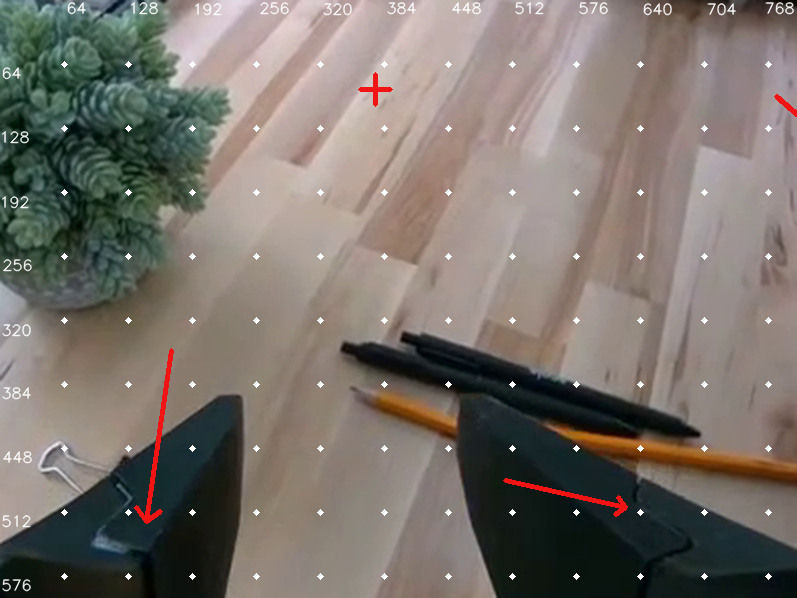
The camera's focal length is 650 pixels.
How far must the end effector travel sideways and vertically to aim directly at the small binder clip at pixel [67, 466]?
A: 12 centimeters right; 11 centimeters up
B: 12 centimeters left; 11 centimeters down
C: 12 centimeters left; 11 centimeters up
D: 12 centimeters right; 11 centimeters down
B

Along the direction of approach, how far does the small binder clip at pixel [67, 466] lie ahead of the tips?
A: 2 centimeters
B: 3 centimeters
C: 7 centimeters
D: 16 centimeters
D

